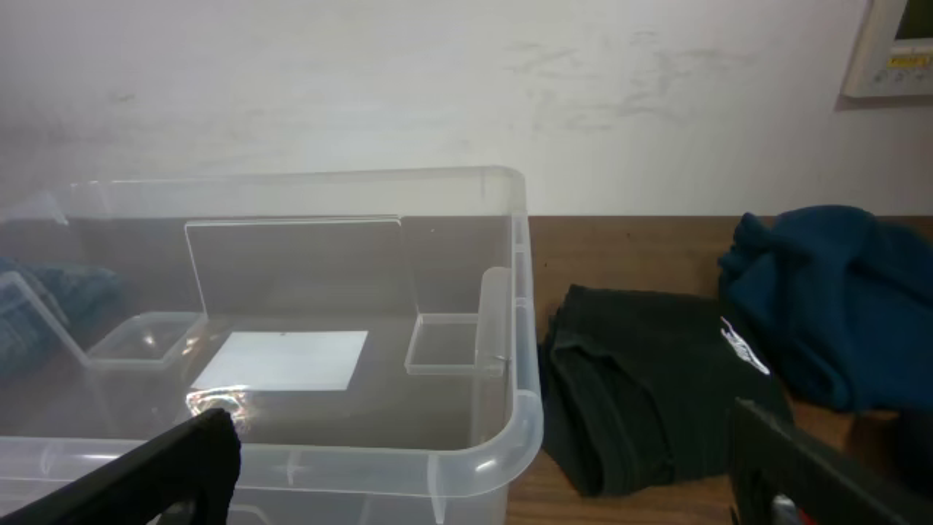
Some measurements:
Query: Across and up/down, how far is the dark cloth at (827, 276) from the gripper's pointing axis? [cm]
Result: right by 25.6 centimeters, down by 7.6 centimeters
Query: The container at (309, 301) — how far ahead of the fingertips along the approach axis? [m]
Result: ~0.305 meters
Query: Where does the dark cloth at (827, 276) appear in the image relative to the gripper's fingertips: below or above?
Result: above
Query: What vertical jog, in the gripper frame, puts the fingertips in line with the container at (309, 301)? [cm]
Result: down by 14.2 centimeters
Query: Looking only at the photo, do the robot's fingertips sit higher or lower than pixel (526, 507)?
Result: higher
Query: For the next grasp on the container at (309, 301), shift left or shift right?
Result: left
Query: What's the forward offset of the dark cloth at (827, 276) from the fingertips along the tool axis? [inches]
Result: ~8.9 inches
